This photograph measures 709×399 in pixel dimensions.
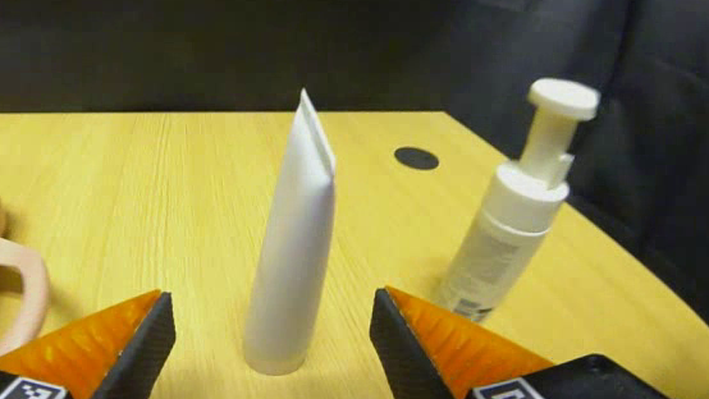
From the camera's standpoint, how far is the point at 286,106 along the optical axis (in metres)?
0.506

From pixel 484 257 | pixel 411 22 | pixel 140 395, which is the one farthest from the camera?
pixel 411 22

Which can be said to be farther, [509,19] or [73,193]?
[509,19]

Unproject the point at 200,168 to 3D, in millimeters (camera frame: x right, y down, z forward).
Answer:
(-148, -32, 370)

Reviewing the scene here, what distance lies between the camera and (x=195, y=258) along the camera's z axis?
0.889 feet

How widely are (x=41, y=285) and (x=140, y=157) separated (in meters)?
0.240

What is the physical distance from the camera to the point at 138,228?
28.1 centimetres

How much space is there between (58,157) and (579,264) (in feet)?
1.694

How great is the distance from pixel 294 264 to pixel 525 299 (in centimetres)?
21.8

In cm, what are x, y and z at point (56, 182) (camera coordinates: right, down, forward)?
(-26.6, -0.6, 29.6)

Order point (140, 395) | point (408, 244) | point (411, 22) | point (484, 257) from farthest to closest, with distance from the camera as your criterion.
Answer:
point (411, 22)
point (408, 244)
point (484, 257)
point (140, 395)

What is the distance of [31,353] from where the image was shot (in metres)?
0.078

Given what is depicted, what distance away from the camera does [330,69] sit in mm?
490

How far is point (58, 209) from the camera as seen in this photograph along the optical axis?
0.270 metres

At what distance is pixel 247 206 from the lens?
1.099 ft

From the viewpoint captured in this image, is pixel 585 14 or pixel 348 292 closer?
pixel 348 292

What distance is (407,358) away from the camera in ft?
0.372

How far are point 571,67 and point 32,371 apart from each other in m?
0.835

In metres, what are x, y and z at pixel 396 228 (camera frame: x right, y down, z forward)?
(0.036, 0.029, 0.348)

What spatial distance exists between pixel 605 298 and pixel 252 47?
478 millimetres

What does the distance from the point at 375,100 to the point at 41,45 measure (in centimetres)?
44.4

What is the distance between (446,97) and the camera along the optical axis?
1.942ft

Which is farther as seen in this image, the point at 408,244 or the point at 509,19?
the point at 509,19
